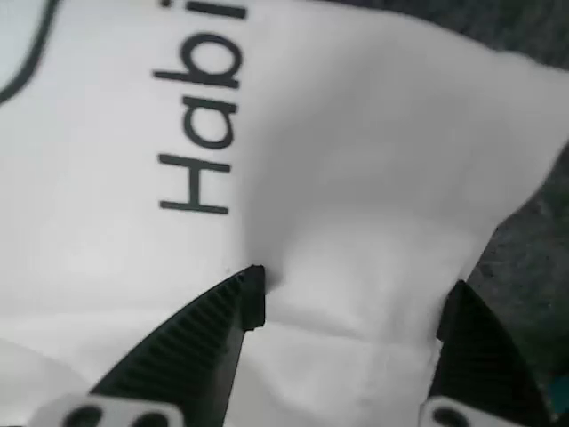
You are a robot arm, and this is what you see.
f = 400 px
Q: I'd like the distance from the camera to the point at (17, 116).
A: 4.8 in from the camera.
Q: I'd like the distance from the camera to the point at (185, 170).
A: 5.1 in from the camera.
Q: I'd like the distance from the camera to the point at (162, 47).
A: 4.3 in from the camera.
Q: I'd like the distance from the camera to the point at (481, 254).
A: 5.3 in from the camera.
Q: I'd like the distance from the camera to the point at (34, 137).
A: 4.9 in from the camera.
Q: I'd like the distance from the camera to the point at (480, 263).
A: 5.5 in from the camera.
